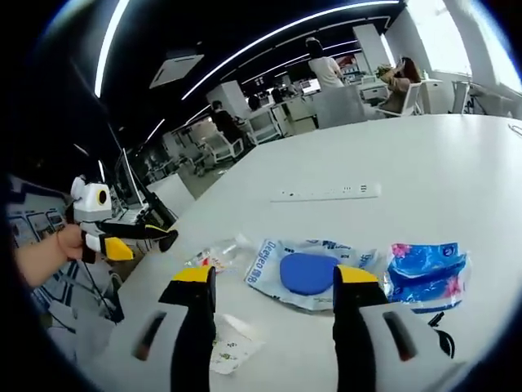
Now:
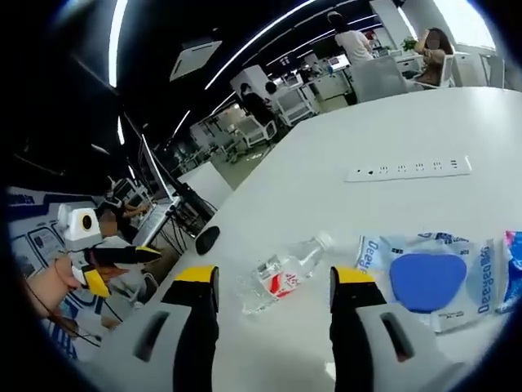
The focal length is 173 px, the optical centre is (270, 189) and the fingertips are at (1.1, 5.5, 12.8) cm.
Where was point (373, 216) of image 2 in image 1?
[281, 226]
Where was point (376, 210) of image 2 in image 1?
[285, 222]
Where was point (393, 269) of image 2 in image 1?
[283, 262]
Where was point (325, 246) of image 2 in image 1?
[241, 244]
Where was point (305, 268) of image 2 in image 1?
[226, 257]
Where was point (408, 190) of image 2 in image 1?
[315, 209]
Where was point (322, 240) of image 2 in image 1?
[239, 240]
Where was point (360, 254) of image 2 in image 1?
[260, 249]
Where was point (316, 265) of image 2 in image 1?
[235, 257]
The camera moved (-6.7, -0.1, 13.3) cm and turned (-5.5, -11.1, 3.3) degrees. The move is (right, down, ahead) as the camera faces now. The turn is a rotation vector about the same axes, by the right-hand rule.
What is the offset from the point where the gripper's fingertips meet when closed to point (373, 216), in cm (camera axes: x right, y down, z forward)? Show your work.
In image 1: (281, 226)
Lens distortion: too large to triangulate
Depth ≈ 24.8 cm
Right of the camera ≈ 17.2 cm
Down from the camera ≈ 4.5 cm
From the fingertips = (right, down, depth) − fingertips = (17.2, 4.5, 24.8) − (1.1, 5.5, 12.8) = (16.1, -1.0, 12.0) cm
Between the fingers? no
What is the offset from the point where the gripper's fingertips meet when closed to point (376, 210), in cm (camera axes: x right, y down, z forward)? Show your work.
In image 1: (285, 222)
Lens distortion: too large to triangulate
Depth ≈ 25.3 cm
Right of the camera ≈ 18.0 cm
Down from the camera ≈ 3.5 cm
From the fingertips = (right, down, depth) − fingertips = (18.0, 3.5, 25.3) − (1.1, 5.5, 12.8) = (16.9, -2.0, 12.5) cm
Between the fingers? no
